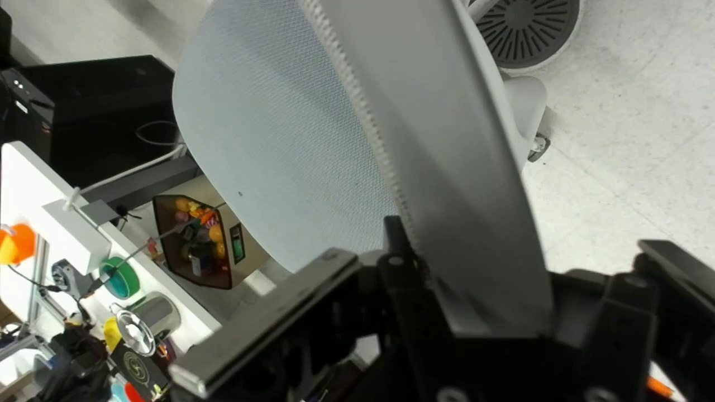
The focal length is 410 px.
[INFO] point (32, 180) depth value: 84 centimeters
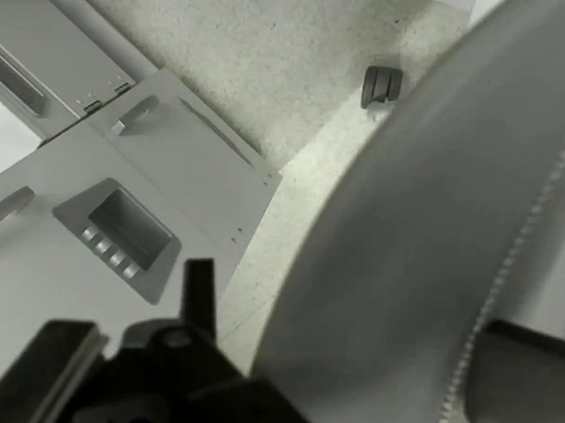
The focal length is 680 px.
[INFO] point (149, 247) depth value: 72 centimeters
